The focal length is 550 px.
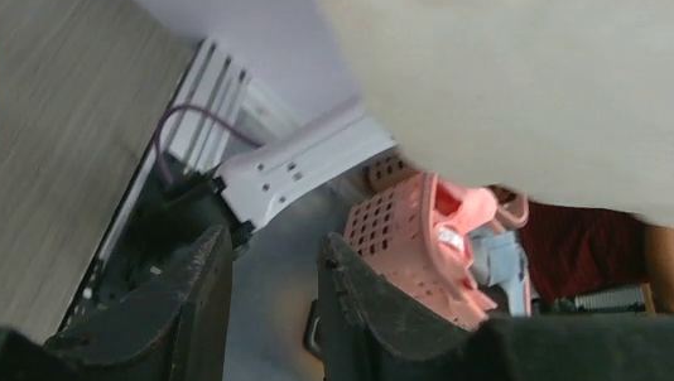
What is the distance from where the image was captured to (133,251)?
0.552 m

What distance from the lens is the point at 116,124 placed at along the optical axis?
594 millimetres

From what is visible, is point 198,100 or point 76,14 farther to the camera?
point 198,100

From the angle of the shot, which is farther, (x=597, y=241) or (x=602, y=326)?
(x=597, y=241)

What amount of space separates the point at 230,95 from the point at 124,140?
201 millimetres

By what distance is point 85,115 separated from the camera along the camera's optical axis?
1.853ft

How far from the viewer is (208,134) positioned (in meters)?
0.702

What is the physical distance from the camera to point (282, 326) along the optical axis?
27.82 inches

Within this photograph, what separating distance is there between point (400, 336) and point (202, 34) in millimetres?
741

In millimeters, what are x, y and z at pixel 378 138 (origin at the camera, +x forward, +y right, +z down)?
(449, 32, -43)

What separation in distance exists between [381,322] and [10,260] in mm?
481

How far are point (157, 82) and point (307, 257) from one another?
321 mm

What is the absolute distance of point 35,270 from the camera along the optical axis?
475 mm

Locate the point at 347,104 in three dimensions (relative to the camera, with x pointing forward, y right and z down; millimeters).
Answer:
(453, 8, -72)

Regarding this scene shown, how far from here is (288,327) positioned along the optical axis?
2.343ft

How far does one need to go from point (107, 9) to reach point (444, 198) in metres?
0.501

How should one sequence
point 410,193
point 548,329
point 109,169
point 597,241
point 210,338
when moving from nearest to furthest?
point 548,329 < point 210,338 < point 109,169 < point 410,193 < point 597,241

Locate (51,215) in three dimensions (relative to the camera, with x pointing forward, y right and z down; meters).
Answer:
(0.501, -0.277, 0.024)

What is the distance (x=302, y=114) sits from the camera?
0.848m

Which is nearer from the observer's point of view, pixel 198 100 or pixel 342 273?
pixel 342 273

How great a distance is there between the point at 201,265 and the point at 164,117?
58.1cm

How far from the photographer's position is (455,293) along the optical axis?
73.7 cm

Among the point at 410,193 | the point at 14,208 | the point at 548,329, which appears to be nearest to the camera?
the point at 548,329
